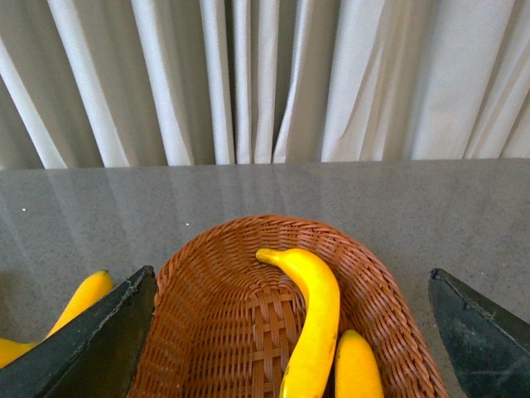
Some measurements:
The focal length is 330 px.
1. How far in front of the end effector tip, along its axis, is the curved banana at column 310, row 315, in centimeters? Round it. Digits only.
13
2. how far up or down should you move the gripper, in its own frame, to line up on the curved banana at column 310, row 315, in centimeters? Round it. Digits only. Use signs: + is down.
17
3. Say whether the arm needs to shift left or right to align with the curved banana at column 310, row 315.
right
